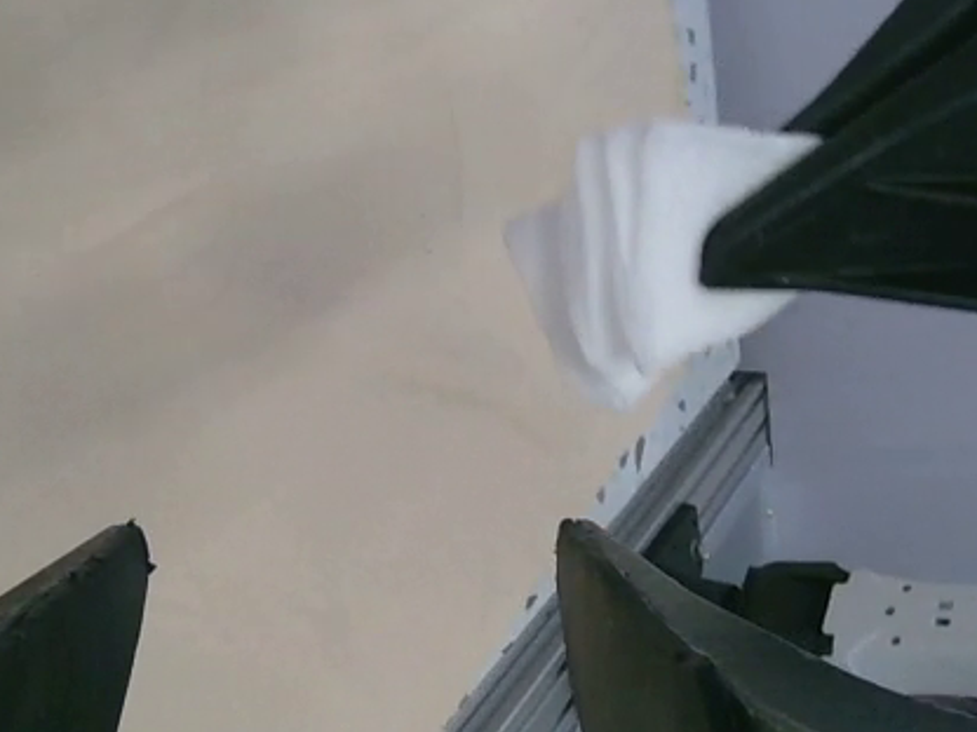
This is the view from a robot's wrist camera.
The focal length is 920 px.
Q: How far am I from the beige cloth at (92, 146), measured at the fingertips? Round it. Tell me briefly.
A: Something like 20 cm.
